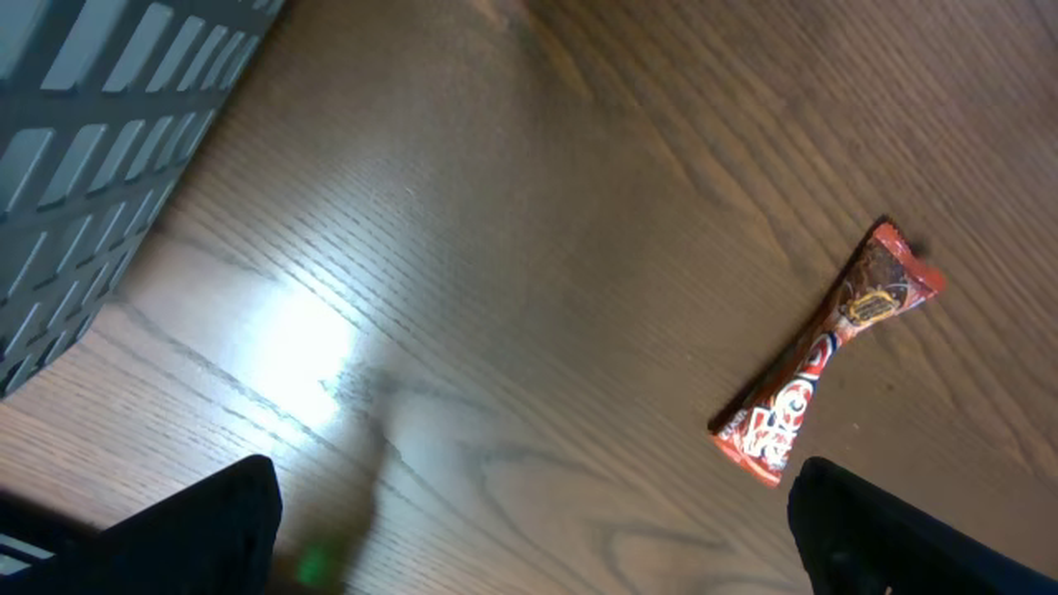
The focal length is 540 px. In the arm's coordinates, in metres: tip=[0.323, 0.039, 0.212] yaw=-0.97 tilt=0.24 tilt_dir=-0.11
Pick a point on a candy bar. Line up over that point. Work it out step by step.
Candy bar: at (822, 357)
Going straight down, the gripper lands at: (470, 251)
Error right in the image: about 0.216 m
Error up in the image: about -0.065 m
Image right, in the arm's axes = (cos(yaw), sin(yaw)) = (cos(-0.97), sin(-0.97)) = (0.565, -0.825)
Image up, in the arm's axes = (-sin(yaw), cos(yaw)) = (0.825, 0.565)
Move = error right * image right + error up * image up = 0.216 * (0.565, -0.825) + (-0.065) * (0.825, 0.565) = (0.068, -0.215) m
New position = tip + move = (0.323, 0.039) + (0.068, -0.215) = (0.391, -0.176) m
Distance to move = sqrt(0.068^2 + (-0.215)^2) = 0.225 m
Lined up before moving (within 0.02 m)? 0.225 >= 0.02, so no
